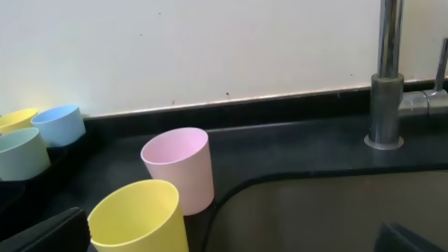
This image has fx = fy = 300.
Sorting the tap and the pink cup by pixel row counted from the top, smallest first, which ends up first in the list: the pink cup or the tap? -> the tap
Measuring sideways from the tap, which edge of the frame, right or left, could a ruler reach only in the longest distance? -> left
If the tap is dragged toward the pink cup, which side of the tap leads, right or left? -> left
